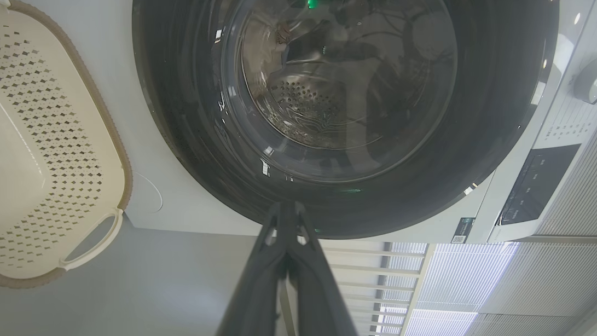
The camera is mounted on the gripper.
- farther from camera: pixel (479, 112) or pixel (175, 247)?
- Pixel (175, 247).
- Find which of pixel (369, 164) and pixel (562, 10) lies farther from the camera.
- Pixel (369, 164).
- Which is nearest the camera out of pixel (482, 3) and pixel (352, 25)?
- Pixel (482, 3).
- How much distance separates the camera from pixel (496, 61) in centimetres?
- 27.9 centimetres.
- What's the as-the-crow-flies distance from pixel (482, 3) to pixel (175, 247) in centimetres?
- 81.5 centimetres.
